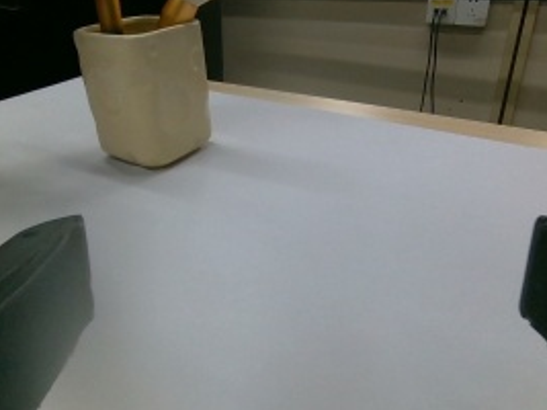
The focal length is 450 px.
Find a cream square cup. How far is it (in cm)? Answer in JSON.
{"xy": [140, 64], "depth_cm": 32.4}
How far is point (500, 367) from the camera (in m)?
0.19
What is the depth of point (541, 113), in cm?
132.7
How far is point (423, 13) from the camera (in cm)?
135.3
